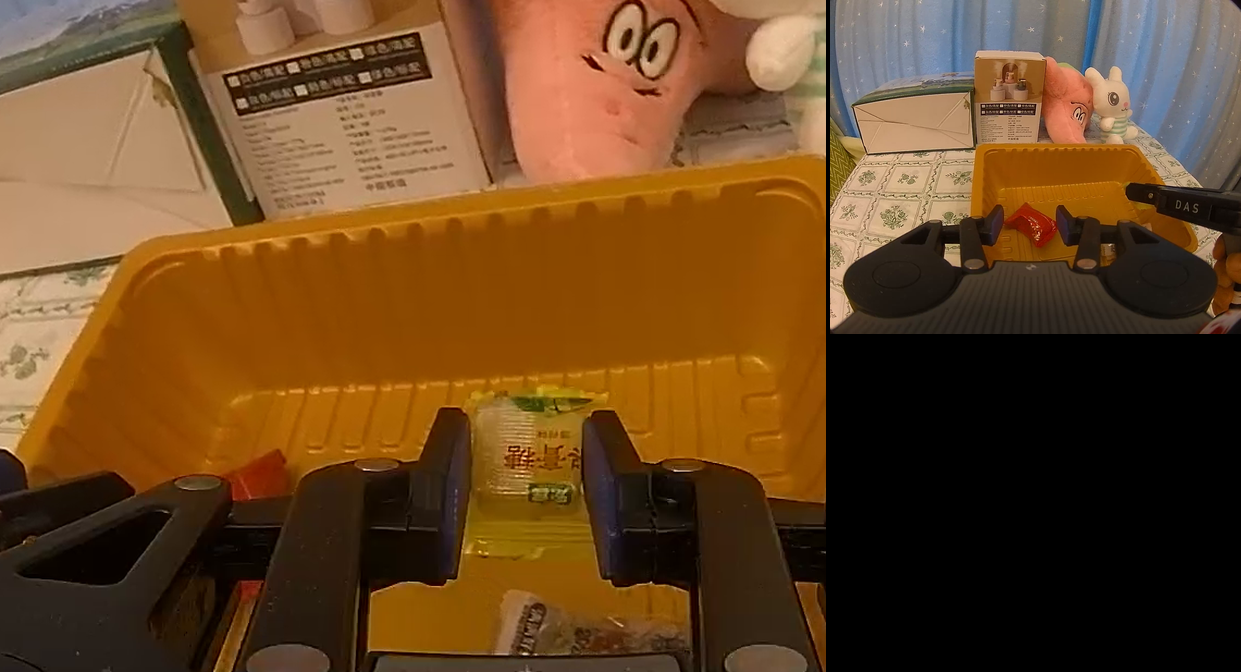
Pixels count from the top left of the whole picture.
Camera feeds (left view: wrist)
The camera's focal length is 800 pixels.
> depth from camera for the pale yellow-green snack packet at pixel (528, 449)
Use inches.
5.3 in.
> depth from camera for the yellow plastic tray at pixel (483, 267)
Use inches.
10.9 in.
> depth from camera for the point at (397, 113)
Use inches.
15.6 in.
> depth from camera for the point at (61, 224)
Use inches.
18.2 in.
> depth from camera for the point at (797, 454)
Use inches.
9.0 in.
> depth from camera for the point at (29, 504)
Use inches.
6.6 in.
